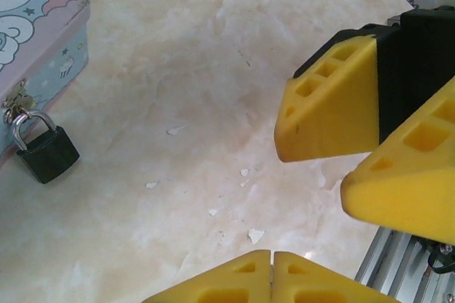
Along its longest axis, how long is the small padlock at (51, 154) (inches)? No need to be exact.
The estimated length of the small padlock at (51, 154) is 2 inches.

